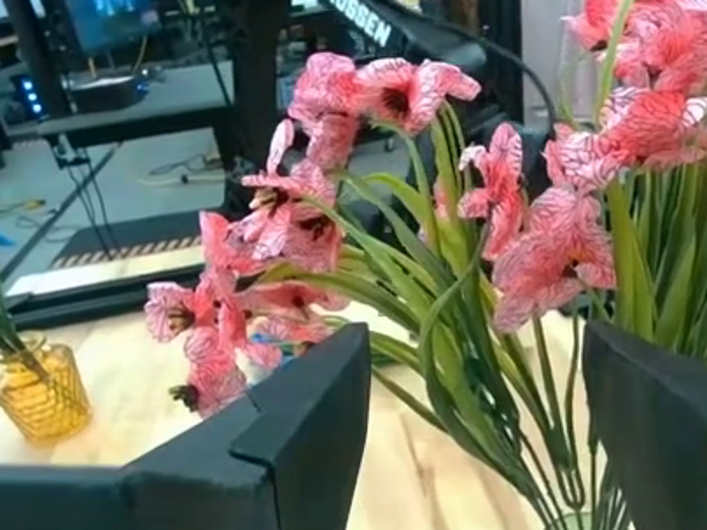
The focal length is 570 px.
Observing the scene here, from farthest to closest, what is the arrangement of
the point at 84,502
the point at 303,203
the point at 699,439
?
the point at 303,203
the point at 699,439
the point at 84,502

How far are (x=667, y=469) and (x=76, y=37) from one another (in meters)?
1.334

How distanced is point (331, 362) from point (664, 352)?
2.06 inches

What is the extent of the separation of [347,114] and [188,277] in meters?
0.707

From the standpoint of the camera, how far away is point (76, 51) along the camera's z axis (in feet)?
3.908

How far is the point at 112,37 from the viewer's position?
52.88 inches

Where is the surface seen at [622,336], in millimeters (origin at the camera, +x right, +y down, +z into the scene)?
(45, 12, 91)

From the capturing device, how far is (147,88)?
1.455 m

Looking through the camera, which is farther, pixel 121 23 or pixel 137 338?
pixel 121 23

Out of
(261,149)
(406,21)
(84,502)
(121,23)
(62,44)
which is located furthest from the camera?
(121,23)

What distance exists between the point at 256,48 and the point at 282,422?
0.615 metres

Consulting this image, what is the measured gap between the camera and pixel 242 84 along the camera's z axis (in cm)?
65.3

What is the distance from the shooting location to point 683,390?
70 mm

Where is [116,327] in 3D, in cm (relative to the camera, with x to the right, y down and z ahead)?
(-30.0, 8.1, 77.0)

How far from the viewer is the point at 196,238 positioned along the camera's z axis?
9.998 ft

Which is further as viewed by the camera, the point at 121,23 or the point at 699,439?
the point at 121,23

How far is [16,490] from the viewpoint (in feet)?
0.121

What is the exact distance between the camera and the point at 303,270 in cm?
17.4

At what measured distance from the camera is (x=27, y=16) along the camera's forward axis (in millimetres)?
1223

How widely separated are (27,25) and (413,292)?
53.12 inches

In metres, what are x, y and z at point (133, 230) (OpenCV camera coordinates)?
(-1.189, -0.194, 3.276)

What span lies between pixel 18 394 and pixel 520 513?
1.525ft

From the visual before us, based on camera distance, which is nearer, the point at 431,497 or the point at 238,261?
the point at 238,261
